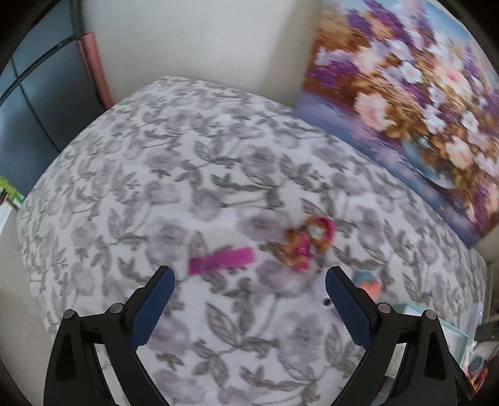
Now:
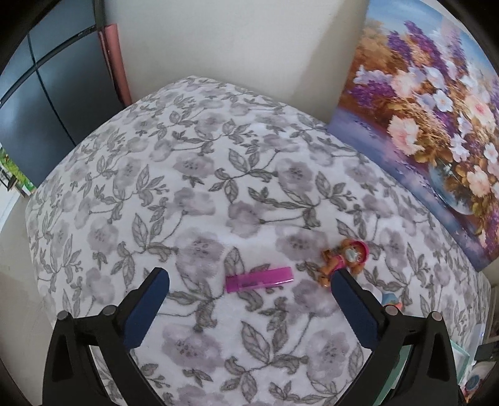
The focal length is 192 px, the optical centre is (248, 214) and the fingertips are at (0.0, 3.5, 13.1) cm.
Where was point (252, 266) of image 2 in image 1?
[215, 248]
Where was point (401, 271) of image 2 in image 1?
[379, 248]
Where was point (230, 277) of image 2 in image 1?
[193, 260]
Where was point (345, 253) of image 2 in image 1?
[308, 230]
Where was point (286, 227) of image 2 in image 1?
[247, 209]
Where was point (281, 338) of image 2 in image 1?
[247, 320]
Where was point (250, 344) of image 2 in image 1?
[217, 326]
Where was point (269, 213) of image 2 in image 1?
[231, 196]
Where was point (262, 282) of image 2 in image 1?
[224, 263]
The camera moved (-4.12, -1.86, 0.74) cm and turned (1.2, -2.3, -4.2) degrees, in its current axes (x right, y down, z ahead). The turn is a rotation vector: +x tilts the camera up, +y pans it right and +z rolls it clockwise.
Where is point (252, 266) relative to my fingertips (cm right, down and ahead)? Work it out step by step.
Same point in image 1: (215, 248)
Lens distortion: small
Without the rotation = (215, 248) rotated by (-1.2, 2.3, 4.2) degrees = (220, 250)
Disparity in x = 220 - 252 = -32 px
Pixels from centre = 220 - 248 = -28 px
Depth = (focal length · move right - pixels from centre · move ahead) / disparity = (192 · (-4.12) - (-28) · 0.74) / (-32) = (-791.04 - (-20.72)) / (-32) = -770.32 / (-32) = 24.1 cm
Right of the camera ≈ 0.5 cm
Down from the camera ≈ 6.7 cm
From the fingertips = (right, down, depth) - fingertips = (0.5, 6.7, 24.1) - (0.0, 3.5, 13.1) = (0.5, 3.2, 11.0) cm
Would the fingertips close on that exact spot? no
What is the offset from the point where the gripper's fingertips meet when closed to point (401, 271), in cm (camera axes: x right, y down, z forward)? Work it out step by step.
Same point in image 1: (379, 248)
Lens distortion: too large to triangulate
Depth by eye ≈ 22.5 cm
Right of the camera ≈ 24.6 cm
Down from the camera ≈ 9.1 cm
From the fingertips = (right, down, depth) - fingertips = (24.6, 9.1, 22.5) - (0.0, 3.5, 13.1) = (24.6, 5.6, 9.4) cm
Would the fingertips close on that exact spot? no
